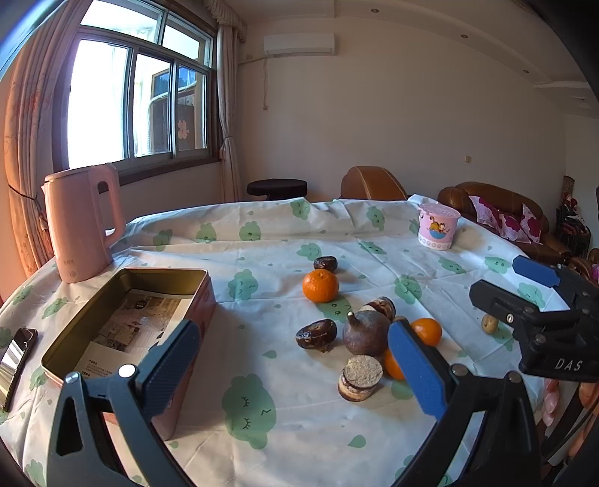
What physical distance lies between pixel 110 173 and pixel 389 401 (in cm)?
53.4

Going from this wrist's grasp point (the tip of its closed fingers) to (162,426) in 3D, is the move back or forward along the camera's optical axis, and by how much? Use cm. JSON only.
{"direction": "back", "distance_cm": 2.1}

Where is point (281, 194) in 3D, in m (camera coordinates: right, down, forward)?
(-0.110, -0.578, 2.079)

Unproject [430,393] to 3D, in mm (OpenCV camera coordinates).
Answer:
(49, 50, 61)

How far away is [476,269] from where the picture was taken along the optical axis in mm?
350

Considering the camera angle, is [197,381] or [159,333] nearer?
[197,381]

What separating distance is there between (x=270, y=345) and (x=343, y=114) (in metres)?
2.565

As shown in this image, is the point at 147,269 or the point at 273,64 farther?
the point at 273,64

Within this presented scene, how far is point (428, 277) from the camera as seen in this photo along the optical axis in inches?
12.98

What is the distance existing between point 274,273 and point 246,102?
262.2cm

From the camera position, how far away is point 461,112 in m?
1.769

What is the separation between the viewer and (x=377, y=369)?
0.161 metres

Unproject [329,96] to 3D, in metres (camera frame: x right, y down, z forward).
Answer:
(0.399, -1.745, 2.044)

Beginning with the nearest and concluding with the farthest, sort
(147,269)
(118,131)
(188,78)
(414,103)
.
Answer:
1. (147,269)
2. (118,131)
3. (188,78)
4. (414,103)

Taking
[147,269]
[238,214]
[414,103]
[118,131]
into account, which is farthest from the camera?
[414,103]

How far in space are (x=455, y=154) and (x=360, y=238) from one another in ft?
8.732

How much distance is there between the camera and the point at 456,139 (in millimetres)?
1947

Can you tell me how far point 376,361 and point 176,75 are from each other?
7.212 feet

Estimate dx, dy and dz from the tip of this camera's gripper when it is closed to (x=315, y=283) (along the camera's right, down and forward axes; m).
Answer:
(0.027, -0.002, 0.146)

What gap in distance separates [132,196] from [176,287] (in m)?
1.272

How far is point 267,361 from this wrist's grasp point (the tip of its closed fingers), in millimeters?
99

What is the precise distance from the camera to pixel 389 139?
2141 mm

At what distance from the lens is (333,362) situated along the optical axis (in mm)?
201

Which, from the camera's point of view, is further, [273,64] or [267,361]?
[273,64]

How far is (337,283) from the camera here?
0.937ft

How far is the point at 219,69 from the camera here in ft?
5.412

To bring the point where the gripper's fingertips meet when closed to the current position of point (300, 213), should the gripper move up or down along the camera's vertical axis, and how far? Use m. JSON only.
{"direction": "up", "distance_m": 0.128}
